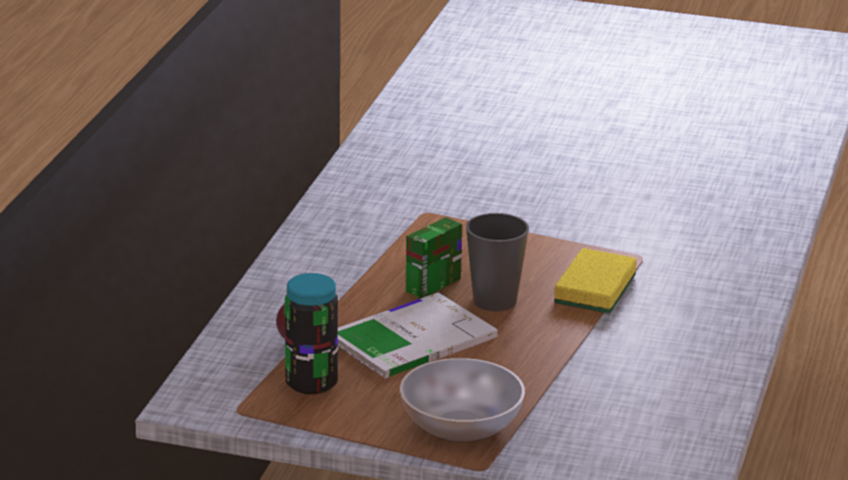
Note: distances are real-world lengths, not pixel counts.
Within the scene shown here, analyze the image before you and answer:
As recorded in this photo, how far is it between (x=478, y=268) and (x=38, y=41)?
9.455 feet

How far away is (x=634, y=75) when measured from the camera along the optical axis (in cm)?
384.4

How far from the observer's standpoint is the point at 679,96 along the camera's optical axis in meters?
3.776

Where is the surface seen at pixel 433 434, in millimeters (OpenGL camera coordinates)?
(11, -221, -2874)

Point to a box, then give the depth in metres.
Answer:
(433, 257), 3.180 metres

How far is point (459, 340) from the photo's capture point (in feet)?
10.096

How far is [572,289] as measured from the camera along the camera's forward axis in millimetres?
3170

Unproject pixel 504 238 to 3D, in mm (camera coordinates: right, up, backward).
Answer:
(101, 2, -3184)

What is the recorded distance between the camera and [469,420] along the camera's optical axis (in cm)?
283.6

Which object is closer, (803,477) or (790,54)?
(790,54)

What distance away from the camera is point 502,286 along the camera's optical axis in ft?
10.320

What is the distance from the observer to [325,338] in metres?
2.941

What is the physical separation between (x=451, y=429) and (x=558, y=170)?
2.557 ft

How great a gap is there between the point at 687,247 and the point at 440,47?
739 millimetres

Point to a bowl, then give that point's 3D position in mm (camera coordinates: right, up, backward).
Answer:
(462, 398), at (45, -185, -2955)

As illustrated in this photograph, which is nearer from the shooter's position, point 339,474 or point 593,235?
point 593,235

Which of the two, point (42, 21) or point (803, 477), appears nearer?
point (803, 477)

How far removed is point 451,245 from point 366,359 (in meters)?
0.235

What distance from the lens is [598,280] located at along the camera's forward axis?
3.190 m
